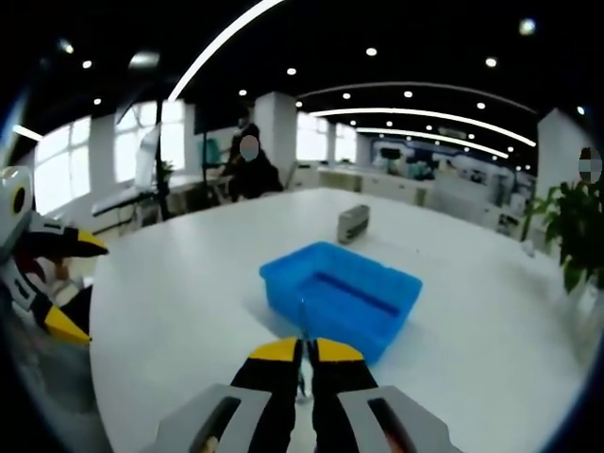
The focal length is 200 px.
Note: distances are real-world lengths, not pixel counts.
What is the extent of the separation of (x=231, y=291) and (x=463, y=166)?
5.610 m

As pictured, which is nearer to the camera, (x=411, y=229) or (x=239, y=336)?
(x=239, y=336)

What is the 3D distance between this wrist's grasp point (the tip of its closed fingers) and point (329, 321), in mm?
62

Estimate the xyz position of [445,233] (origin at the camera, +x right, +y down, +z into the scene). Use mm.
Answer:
(465, -25, 538)

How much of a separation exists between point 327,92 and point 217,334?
498.3 cm

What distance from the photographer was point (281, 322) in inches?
8.95

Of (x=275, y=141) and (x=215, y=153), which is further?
(x=275, y=141)

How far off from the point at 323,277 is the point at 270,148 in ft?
12.861

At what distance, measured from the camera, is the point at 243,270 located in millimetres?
331

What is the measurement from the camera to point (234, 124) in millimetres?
1460

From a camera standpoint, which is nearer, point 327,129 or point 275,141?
point 275,141

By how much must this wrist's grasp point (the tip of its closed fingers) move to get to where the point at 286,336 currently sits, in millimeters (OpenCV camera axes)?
(-24, 46, 82)

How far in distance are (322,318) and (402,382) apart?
4.33 inches

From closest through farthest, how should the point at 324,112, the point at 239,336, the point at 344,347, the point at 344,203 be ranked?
the point at 344,347 → the point at 239,336 → the point at 344,203 → the point at 324,112

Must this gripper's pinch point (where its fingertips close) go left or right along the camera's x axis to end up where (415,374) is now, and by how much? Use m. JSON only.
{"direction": "right", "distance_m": 0.111}

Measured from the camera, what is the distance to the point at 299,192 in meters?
1.005

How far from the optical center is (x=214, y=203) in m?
2.110

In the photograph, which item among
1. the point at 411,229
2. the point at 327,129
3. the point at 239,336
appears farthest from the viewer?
the point at 327,129

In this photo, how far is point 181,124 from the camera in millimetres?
3131

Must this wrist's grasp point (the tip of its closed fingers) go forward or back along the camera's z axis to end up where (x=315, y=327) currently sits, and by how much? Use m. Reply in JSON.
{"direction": "forward", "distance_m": 0.074}

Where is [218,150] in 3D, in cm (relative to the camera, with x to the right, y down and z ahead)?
(-75.9, -80.3, 152.6)

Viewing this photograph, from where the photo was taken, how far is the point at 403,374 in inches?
5.97

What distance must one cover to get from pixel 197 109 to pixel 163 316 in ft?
6.290

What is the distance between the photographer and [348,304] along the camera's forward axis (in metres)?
0.256

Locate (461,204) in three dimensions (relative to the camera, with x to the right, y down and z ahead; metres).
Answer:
(1.174, -0.276, 1.143)

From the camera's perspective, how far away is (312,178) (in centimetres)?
326.0

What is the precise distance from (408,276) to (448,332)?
102mm
